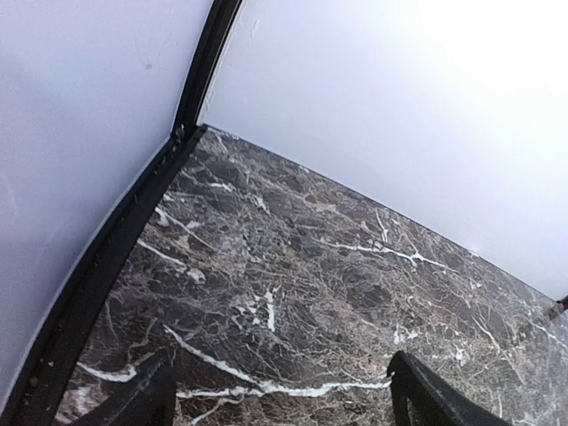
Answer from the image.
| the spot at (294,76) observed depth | 0.395 m. |
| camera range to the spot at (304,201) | 0.392 m. |
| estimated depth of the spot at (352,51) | 0.360 m. |
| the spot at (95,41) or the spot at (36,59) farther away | The spot at (95,41). |
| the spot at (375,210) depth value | 0.455 m. |
